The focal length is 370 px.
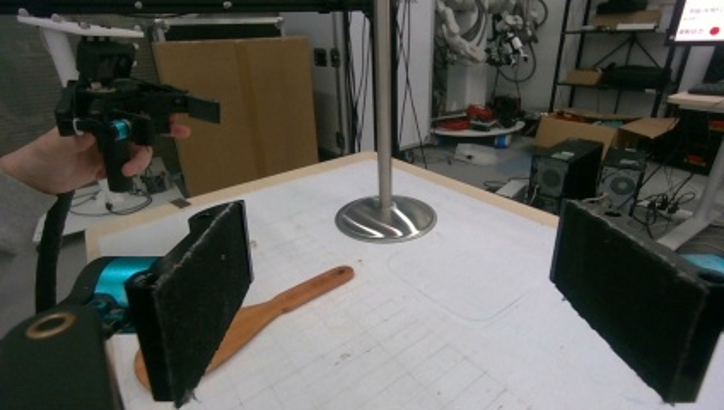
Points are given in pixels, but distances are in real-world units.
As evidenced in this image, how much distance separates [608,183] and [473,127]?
1588 mm

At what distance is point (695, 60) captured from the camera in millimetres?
2422

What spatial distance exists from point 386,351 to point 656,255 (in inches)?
11.11

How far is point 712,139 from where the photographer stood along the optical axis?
2.129 m

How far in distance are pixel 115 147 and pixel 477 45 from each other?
318.5 centimetres

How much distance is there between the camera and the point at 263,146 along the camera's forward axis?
6.975ft

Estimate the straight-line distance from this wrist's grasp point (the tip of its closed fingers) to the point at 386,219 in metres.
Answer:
0.414

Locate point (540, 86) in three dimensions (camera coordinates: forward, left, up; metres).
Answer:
(3.316, -1.618, 1.078)

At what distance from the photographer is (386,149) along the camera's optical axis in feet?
1.632

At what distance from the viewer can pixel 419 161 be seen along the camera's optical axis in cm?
279.2

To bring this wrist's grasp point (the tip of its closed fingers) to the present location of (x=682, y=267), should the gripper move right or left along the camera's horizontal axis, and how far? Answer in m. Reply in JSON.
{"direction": "right", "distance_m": 0.043}

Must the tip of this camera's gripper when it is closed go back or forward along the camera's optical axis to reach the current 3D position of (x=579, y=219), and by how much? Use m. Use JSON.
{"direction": "back", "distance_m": 0.030}

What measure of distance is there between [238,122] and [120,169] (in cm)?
176.9

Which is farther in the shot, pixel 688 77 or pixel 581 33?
pixel 581 33

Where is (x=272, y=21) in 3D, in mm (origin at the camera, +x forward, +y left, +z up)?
(2173, 520, 1088)

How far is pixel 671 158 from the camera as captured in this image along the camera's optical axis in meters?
2.336

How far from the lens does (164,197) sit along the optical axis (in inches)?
89.84

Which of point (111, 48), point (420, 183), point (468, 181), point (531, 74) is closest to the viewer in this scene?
point (111, 48)

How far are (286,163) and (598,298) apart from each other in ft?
7.333

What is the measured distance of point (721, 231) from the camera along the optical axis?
5.310ft

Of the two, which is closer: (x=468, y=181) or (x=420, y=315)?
(x=420, y=315)

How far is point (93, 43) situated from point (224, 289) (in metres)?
0.381

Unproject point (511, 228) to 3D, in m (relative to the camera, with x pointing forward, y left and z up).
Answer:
(0.502, -0.204, -0.030)

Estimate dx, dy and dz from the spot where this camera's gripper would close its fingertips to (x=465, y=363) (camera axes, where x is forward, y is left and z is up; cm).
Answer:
(19.1, -7.7, -12.1)

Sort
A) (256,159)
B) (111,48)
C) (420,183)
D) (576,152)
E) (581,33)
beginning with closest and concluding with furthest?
(111,48), (420,183), (576,152), (256,159), (581,33)

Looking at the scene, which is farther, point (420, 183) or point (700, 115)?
point (700, 115)

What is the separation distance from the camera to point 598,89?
2913 millimetres
